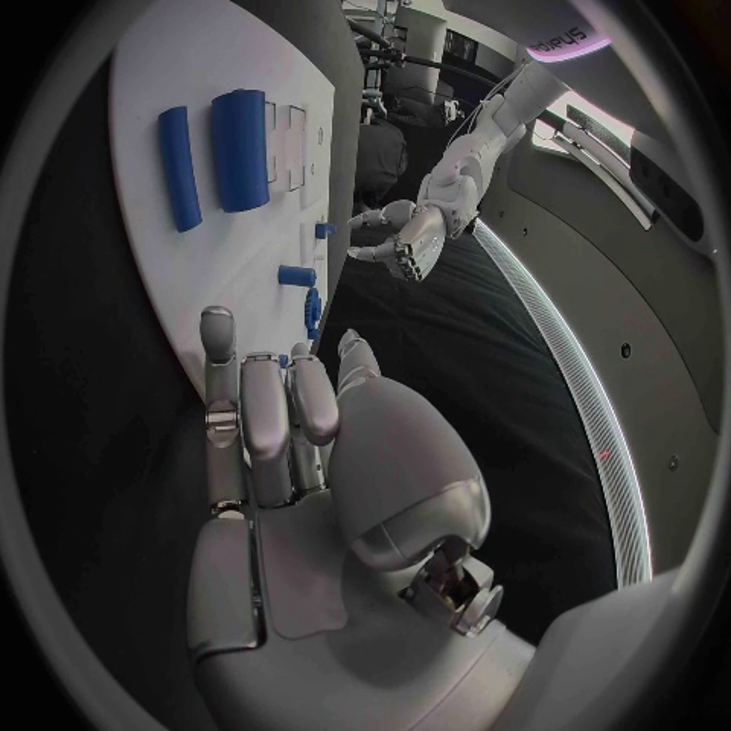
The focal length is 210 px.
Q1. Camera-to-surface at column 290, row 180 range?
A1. 17.1 cm

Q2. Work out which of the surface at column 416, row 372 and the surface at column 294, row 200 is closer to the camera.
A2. The surface at column 294, row 200

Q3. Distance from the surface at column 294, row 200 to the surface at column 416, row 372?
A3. 92.5 cm

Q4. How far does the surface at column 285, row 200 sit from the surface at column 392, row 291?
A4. 130.8 cm

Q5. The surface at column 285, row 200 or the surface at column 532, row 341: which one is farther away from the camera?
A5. The surface at column 532, row 341

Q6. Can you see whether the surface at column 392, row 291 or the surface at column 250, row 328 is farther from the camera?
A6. The surface at column 392, row 291

